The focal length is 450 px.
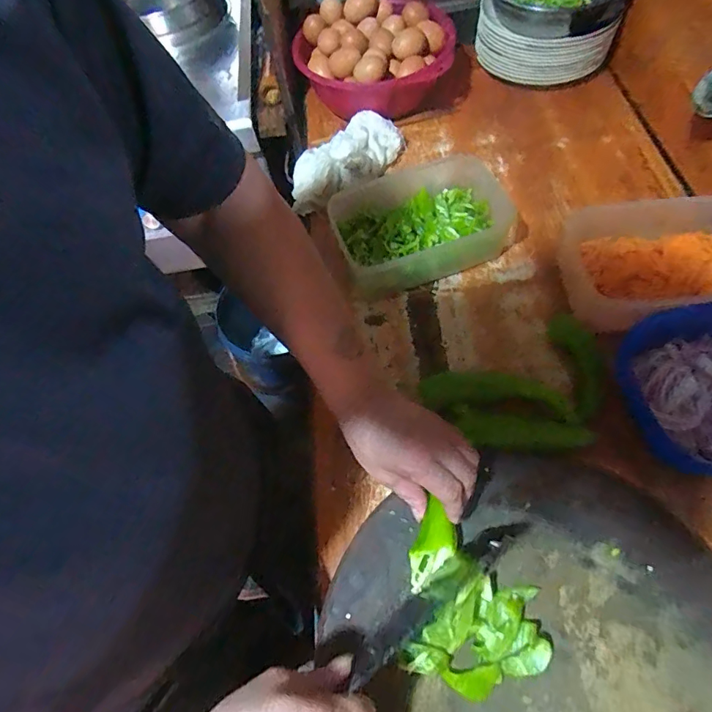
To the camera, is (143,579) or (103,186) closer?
(103,186)

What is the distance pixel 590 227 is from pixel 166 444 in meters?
0.600

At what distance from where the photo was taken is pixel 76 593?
0.227 m

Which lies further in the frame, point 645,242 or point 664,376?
point 645,242

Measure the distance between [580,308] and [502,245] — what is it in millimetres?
129

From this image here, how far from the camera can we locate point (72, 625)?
0.233 meters

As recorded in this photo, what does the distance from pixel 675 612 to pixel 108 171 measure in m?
0.521

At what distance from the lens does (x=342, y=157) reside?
699 mm

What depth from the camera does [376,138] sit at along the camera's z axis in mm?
699

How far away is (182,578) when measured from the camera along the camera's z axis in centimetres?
33.0

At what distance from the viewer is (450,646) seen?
374mm

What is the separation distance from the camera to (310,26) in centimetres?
73.1

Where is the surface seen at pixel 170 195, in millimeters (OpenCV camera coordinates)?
(-140, -122, 331)

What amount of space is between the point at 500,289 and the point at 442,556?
0.342m

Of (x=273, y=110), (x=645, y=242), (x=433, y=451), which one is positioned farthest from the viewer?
(x=273, y=110)

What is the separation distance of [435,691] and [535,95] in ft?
2.800

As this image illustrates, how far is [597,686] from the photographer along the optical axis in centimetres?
37.0

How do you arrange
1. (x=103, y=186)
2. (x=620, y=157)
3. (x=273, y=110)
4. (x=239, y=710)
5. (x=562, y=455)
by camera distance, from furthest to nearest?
(x=273, y=110) → (x=620, y=157) → (x=562, y=455) → (x=239, y=710) → (x=103, y=186)

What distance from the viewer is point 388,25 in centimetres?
69.0

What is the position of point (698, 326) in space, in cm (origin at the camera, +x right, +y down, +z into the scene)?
(37.4, -3.4, 49.4)

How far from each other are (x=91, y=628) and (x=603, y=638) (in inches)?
14.91

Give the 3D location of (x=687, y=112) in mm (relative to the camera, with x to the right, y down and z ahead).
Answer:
(426, -314, 564)
